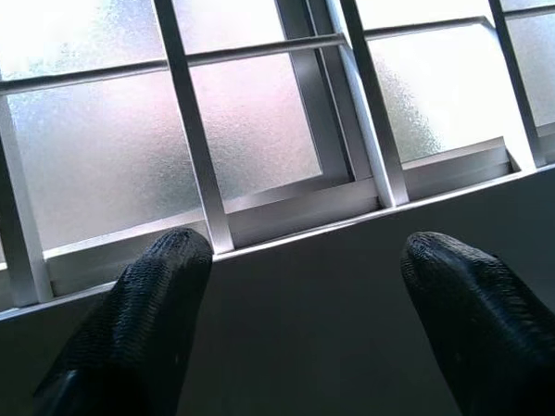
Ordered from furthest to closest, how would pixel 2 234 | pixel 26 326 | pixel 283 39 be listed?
1. pixel 283 39
2. pixel 2 234
3. pixel 26 326

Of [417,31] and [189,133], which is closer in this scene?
[189,133]

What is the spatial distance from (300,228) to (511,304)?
35.5 cm

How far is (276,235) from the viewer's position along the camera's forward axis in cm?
41.2

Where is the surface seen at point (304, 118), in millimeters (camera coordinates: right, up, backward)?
(34, 112, -471)

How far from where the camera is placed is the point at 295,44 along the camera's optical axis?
48.8 cm

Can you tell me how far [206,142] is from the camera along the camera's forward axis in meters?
0.418

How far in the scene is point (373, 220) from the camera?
348 mm

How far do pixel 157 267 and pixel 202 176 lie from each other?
1.122 feet

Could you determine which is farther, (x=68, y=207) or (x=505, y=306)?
(x=68, y=207)

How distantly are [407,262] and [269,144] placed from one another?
0.371 m

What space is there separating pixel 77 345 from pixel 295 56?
480mm

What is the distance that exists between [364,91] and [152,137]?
26.5 centimetres

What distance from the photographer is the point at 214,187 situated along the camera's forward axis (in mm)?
408

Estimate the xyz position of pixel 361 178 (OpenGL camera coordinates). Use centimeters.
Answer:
(10.0, 3.5, -44.6)

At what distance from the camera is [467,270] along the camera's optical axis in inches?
2.93

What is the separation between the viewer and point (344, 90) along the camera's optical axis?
48.6 cm

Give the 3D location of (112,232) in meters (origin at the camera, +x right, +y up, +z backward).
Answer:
(-0.172, -0.025, -0.397)

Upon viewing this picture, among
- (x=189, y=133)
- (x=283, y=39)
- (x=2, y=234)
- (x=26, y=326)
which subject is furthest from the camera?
(x=283, y=39)

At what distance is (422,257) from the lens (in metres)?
0.088

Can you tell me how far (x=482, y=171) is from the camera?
0.495m

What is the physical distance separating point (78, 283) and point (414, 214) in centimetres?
32.7

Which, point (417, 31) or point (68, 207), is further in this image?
point (417, 31)
